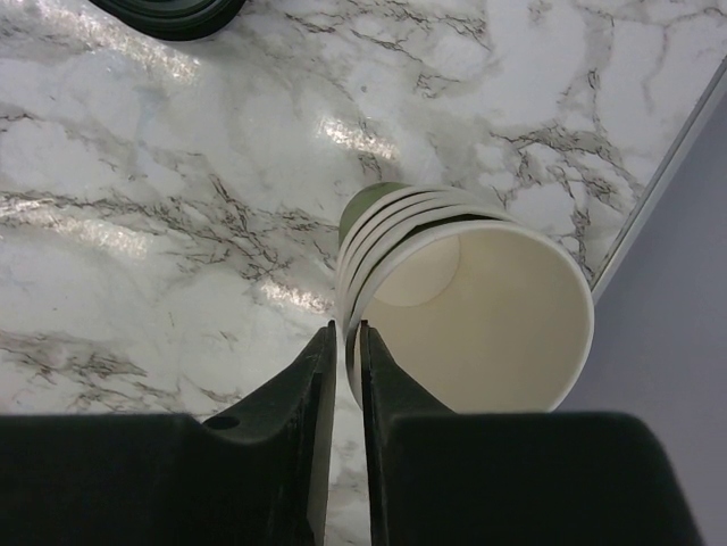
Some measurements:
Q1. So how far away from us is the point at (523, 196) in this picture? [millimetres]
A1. roughly 327 mm

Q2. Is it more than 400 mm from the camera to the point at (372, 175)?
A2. no

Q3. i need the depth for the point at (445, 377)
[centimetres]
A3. roughly 20 cm

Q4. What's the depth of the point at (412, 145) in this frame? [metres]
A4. roughly 0.30 m

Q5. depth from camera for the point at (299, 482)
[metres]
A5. roughly 0.07 m

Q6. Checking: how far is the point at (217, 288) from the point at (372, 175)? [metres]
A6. roughly 0.13 m

